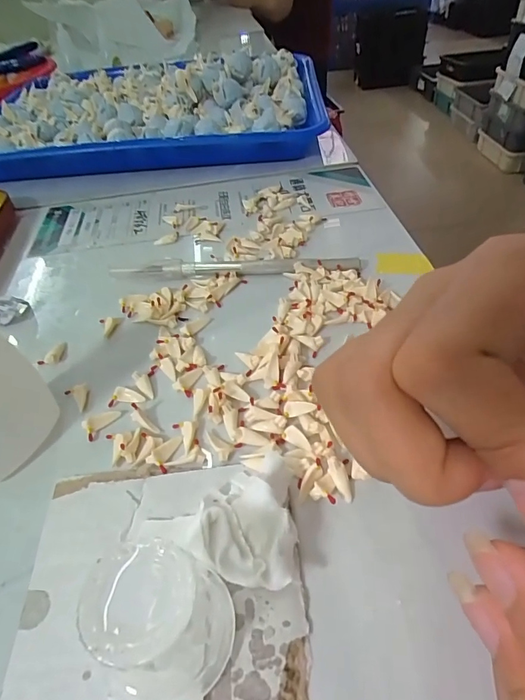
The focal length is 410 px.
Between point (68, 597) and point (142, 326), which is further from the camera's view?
point (142, 326)

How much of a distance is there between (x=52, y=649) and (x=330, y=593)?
3.38 inches

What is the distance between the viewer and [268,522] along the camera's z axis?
0.443ft

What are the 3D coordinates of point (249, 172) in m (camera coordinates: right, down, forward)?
(-0.011, -0.148, 0.346)

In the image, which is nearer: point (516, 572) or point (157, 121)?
point (516, 572)

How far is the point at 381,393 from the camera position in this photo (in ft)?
0.303

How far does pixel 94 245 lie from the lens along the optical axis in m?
0.287

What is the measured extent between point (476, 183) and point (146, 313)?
206.4 centimetres

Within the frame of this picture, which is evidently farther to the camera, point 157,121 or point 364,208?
point 157,121

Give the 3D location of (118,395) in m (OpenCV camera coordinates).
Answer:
(-0.066, 0.021, 0.191)

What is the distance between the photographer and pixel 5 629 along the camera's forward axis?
0.431ft

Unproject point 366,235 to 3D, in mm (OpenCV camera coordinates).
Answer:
(68, -75, 273)

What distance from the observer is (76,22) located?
0.734 meters

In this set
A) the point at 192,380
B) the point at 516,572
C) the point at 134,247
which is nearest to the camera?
the point at 516,572

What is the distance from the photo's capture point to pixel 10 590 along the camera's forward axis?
139mm

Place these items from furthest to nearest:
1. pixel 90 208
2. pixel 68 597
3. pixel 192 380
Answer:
pixel 90 208 → pixel 192 380 → pixel 68 597

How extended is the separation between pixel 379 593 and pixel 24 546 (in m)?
0.123

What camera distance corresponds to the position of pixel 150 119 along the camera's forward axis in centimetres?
36.3

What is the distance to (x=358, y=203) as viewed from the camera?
30.1cm

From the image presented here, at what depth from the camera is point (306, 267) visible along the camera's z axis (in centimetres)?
23.9

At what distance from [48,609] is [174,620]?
6.5 cm

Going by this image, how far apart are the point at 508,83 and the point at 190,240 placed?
209.0 centimetres

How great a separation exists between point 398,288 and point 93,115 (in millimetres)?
333
